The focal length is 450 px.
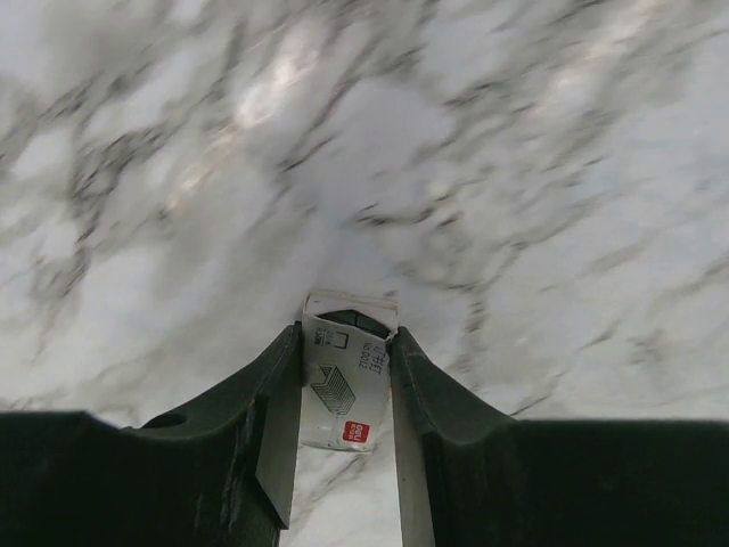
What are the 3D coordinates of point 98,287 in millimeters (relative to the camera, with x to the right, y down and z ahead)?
(-88, 3, 144)

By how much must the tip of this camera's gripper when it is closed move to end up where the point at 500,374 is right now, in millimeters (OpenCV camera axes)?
(55, 16, 13)

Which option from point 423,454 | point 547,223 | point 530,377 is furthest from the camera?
point 530,377

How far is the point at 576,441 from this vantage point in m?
0.03

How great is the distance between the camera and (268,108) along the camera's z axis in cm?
11.8

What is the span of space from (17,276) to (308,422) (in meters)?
0.10

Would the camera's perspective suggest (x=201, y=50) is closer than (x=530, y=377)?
Yes

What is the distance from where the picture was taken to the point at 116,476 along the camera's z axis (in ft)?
0.13

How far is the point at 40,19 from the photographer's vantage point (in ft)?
0.35

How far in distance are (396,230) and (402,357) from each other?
0.04 metres

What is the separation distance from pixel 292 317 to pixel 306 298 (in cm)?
1.0

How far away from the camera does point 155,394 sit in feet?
0.55

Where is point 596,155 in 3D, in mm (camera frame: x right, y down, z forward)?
(64, -35, 124)

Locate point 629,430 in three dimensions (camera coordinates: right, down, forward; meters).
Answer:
(0.020, 0.011, 0.033)

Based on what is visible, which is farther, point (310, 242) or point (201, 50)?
point (310, 242)

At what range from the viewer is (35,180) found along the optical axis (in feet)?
0.42

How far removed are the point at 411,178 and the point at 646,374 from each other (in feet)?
0.38

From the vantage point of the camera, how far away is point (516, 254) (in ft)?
0.46

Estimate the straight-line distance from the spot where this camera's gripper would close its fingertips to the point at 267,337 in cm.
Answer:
2.9

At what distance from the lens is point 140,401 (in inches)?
6.62

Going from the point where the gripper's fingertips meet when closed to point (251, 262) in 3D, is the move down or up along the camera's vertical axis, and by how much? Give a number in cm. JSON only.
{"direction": "up", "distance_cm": 2.4}

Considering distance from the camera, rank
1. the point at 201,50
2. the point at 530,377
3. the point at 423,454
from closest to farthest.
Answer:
the point at 423,454 → the point at 201,50 → the point at 530,377

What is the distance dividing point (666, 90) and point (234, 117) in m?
0.12

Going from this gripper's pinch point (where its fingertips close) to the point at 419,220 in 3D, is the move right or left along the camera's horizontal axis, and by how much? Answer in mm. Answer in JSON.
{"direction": "right", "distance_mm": 22}

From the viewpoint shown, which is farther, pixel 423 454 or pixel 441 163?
pixel 441 163

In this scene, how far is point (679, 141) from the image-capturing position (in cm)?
12.3

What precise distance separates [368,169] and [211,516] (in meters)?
0.09
